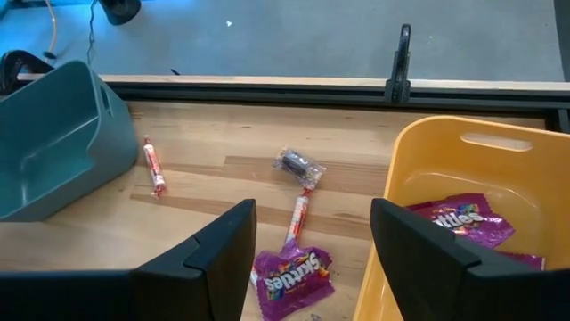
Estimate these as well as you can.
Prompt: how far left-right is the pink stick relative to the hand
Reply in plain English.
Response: The off-center distance of the pink stick from the gripper centerline is 181 millimetres to the left.

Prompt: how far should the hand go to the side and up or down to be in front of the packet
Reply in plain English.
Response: The lateral and vertical move bringing the gripper in line with the packet is 8 millimetres to the left and 131 millimetres down.

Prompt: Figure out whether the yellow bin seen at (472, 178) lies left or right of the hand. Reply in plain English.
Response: Measured against the claw, the yellow bin lies right.

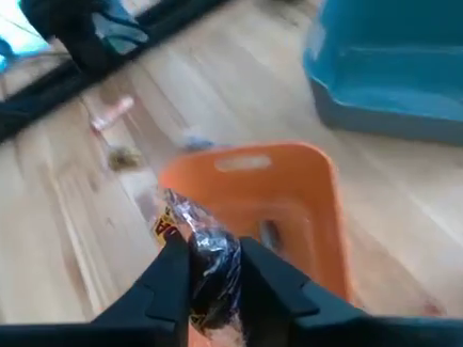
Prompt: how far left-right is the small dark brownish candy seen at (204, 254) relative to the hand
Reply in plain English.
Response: The off-center distance of the small dark brownish candy seen at (204, 254) from the gripper centerline is 5 millimetres to the left.

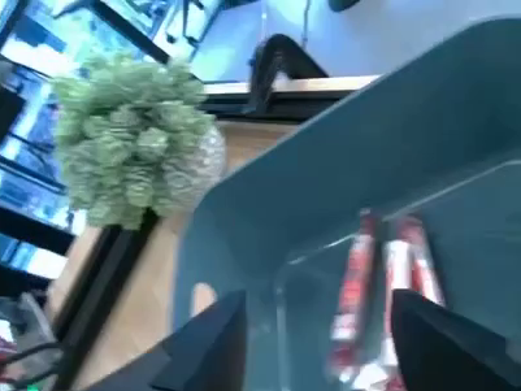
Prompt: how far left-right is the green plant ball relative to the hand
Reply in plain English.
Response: The off-center distance of the green plant ball from the gripper centerline is 123 millimetres to the left.

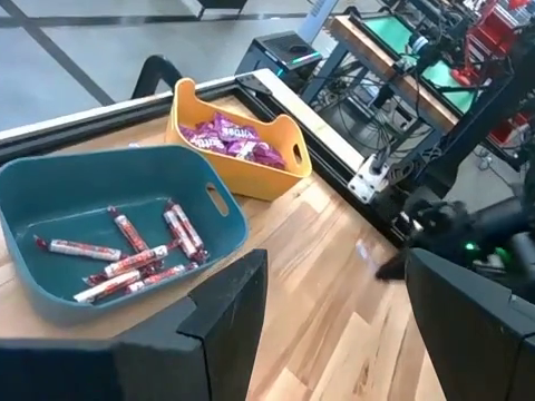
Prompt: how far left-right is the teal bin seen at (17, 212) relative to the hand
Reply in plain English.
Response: The off-center distance of the teal bin seen at (17, 212) from the gripper centerline is 281 millimetres to the left.

